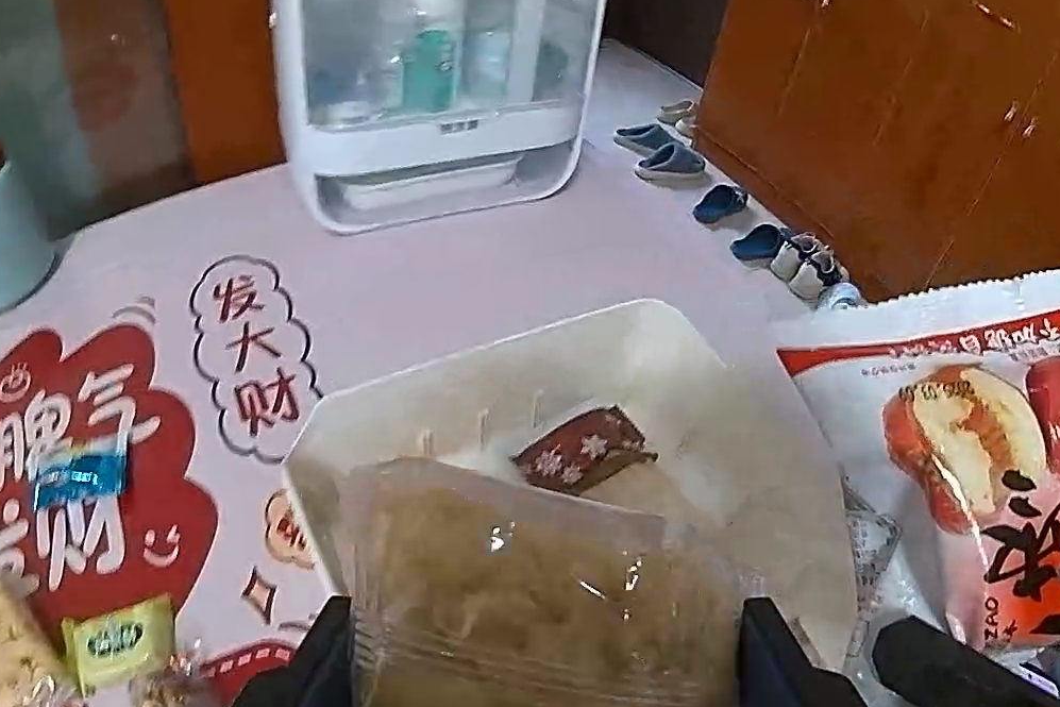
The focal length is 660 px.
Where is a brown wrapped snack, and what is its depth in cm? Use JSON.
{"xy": [583, 458], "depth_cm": 39.7}
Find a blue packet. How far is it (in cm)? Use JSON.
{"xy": [80, 474], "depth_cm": 35.9}
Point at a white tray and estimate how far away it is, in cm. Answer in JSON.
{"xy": [769, 445], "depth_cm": 34.6}
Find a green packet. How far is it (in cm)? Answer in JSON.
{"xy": [119, 639], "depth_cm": 29.5}
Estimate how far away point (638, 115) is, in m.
2.306
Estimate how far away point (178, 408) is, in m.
0.406
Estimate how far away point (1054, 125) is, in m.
1.036
